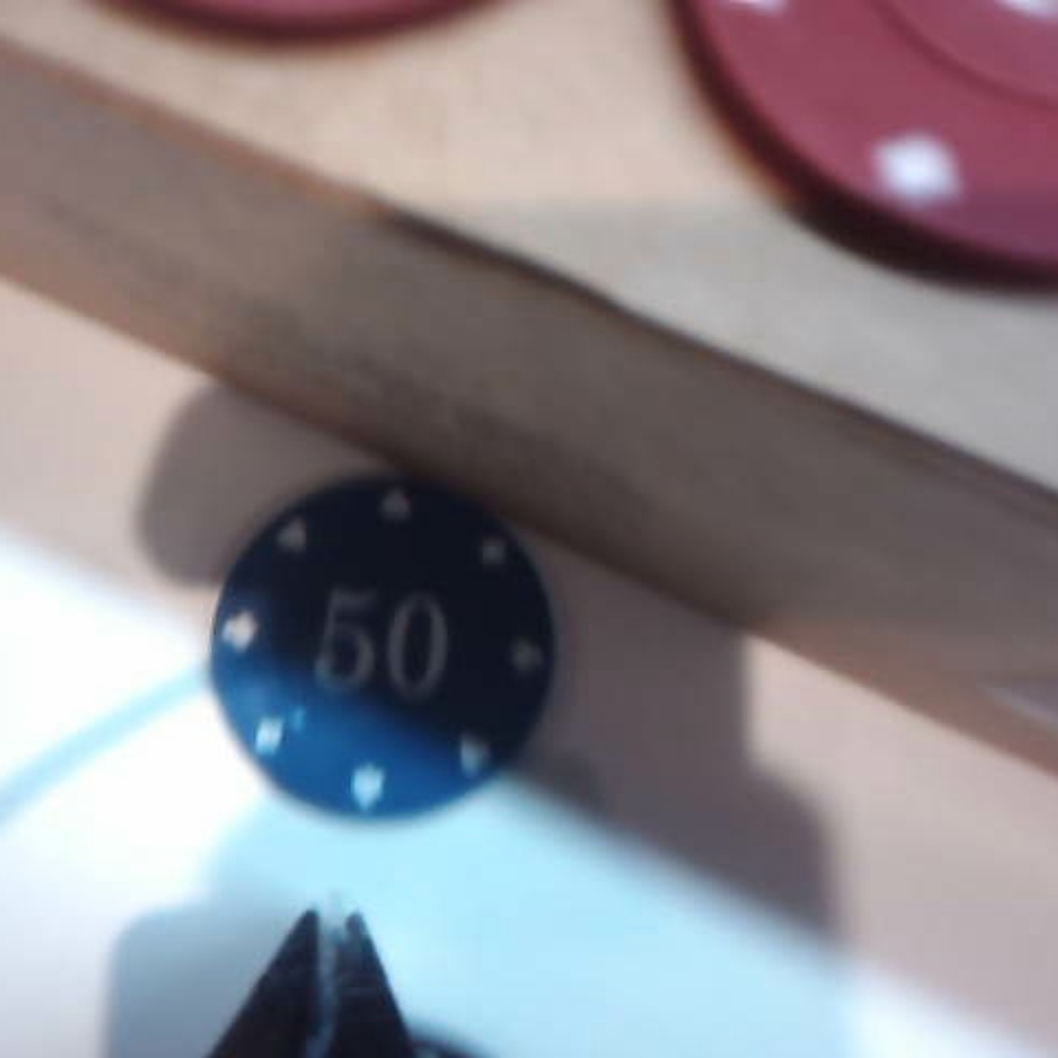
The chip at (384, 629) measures 4 cm across.
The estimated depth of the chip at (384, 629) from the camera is 11 cm.
